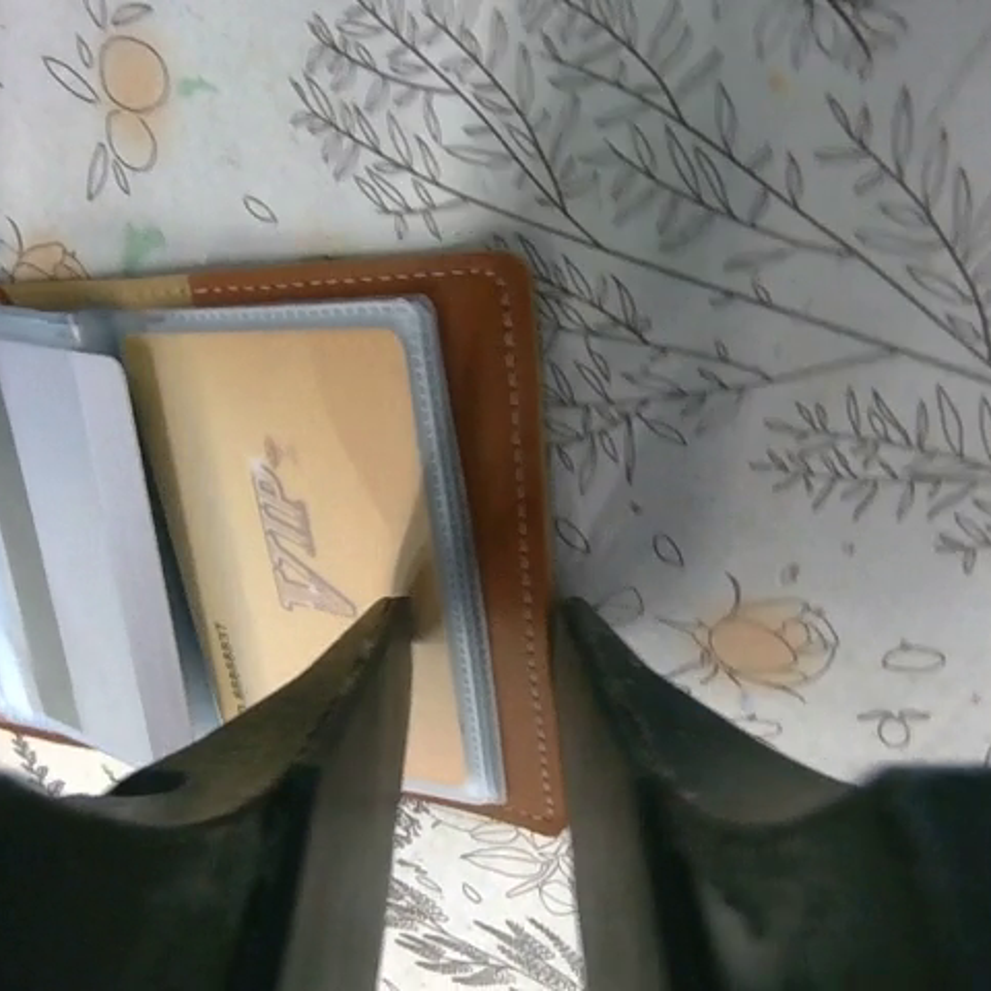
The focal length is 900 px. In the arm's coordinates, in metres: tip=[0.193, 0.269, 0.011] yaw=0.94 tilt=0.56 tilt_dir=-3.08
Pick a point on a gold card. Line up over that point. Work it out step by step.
Gold card: pixel (292, 537)
Where the gripper would land: (483, 612)
Error right in the picture ~ -0.037 m
Error up in the picture ~ 0.008 m
Picture right, in the arm's axes = (cos(yaw), sin(yaw)) = (cos(0.94), sin(0.94)) = (0.590, 0.808)
Picture up, in the arm's axes = (-sin(yaw), cos(yaw)) = (-0.808, 0.590)
Move = error right * picture right + error up * picture up = -0.037 * (0.590, 0.808) + 0.008 * (-0.808, 0.590) = (-0.028, -0.025) m
Goal = tip + move = (0.193, 0.269) + (-0.028, -0.025) = (0.165, 0.244) m
Length of the move = sqrt((-0.028)**2 + (-0.025)**2) = 0.038 m
Lined up already (within 0.02 m)? 0.038 >= 0.02, so no
